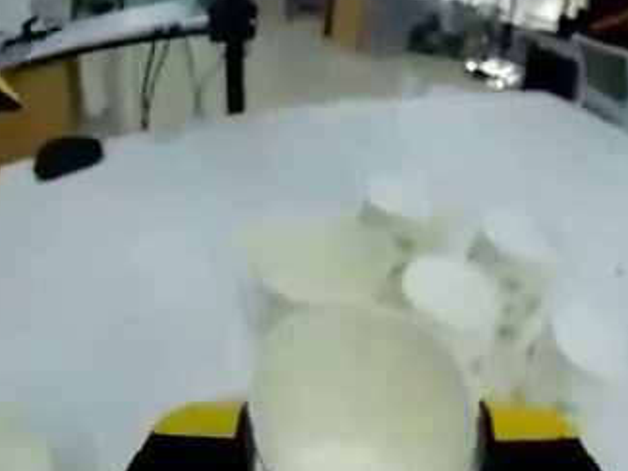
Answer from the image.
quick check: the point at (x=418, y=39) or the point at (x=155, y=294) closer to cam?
the point at (x=155, y=294)
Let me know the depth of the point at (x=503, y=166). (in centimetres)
approx. 50.5 cm
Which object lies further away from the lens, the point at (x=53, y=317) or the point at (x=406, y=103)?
the point at (x=406, y=103)
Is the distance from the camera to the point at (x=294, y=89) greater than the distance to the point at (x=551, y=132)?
yes
